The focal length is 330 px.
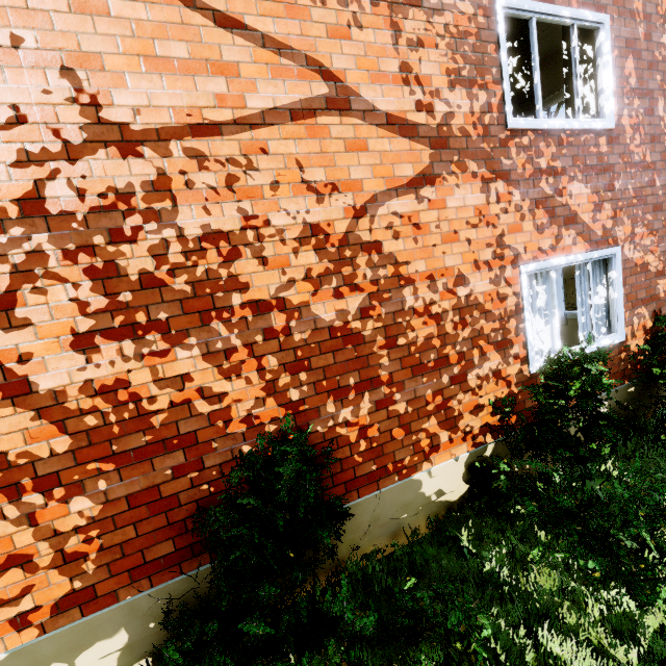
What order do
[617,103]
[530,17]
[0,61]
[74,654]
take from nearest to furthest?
[0,61], [74,654], [530,17], [617,103]

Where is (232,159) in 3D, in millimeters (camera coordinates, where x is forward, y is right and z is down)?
(2855, -861, -1486)

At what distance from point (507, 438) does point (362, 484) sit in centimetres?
191

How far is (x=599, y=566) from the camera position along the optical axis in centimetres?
236

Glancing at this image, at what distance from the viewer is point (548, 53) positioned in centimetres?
627

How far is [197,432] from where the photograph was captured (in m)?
2.91

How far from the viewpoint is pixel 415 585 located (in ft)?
10.9

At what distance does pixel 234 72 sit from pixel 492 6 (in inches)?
123

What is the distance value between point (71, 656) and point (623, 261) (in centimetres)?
769

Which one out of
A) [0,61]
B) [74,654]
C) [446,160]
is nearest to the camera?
[0,61]

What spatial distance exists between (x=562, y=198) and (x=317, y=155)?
3.37 m

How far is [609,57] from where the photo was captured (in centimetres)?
444

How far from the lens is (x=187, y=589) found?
2973 millimetres

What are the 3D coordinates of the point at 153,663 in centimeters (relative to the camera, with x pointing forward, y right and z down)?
(291, -157, 289)

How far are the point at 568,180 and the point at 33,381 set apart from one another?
241 inches

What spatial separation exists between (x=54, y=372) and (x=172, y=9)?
9.69ft

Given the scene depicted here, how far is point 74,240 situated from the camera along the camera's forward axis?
98.1 inches

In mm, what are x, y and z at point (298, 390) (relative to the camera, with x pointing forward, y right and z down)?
(3217, -337, 558)

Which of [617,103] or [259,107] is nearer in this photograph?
[259,107]

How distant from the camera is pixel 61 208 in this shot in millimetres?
2451

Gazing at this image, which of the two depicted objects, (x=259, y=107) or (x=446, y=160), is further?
(x=446, y=160)

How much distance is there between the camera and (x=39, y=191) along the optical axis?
2396 millimetres
